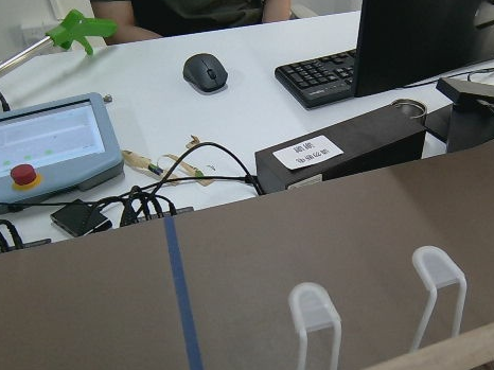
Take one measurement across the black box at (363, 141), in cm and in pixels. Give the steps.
Actual size ~ 23.6 cm
Edges: (257, 167), (423, 127)
Apparent size = sqrt((423 - 257)**2 + (167 - 127)**2) = 171 px
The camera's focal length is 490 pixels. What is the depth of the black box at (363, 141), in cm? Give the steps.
Distance from the camera = focal length * actual size / apparent size = 490 * 23.6 / 171 = 67.6 cm
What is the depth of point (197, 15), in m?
1.23
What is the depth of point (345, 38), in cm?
103.8
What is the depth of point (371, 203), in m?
0.51
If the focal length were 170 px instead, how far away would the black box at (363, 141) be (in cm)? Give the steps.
Distance from the camera = focal length * actual size / apparent size = 170 * 23.6 / 171 = 23.5 cm
